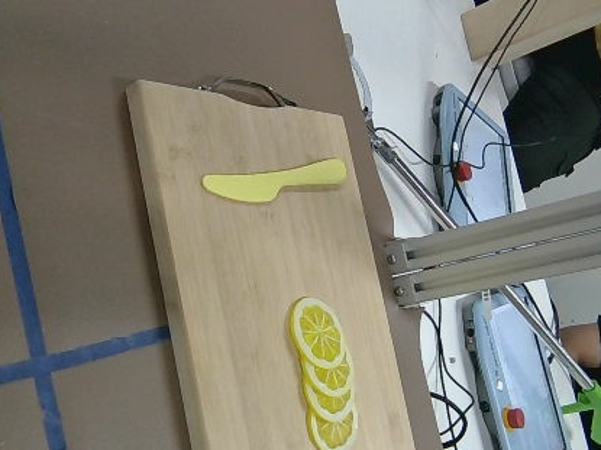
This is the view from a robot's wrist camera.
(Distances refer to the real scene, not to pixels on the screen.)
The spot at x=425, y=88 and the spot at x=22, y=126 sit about 77.5 cm from each other.
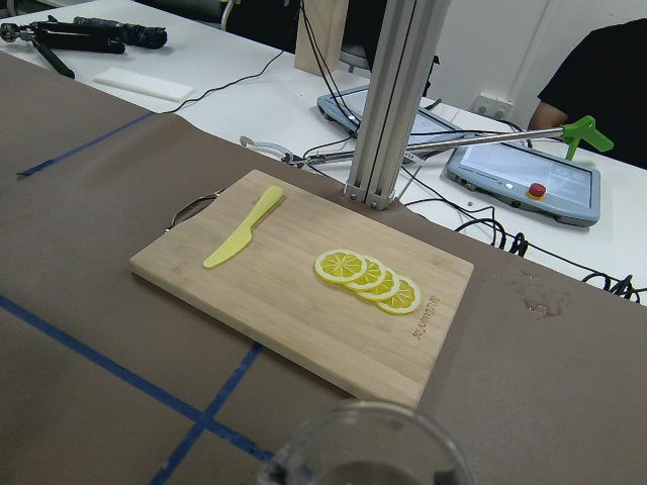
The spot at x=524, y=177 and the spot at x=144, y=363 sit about 80.9 cm from each other.
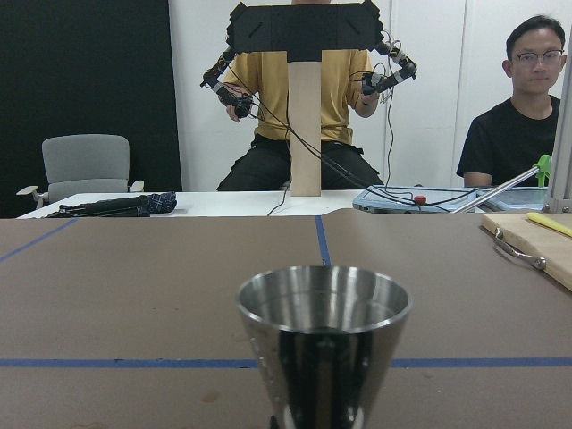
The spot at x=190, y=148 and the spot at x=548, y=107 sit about 182.6 cm from each other.
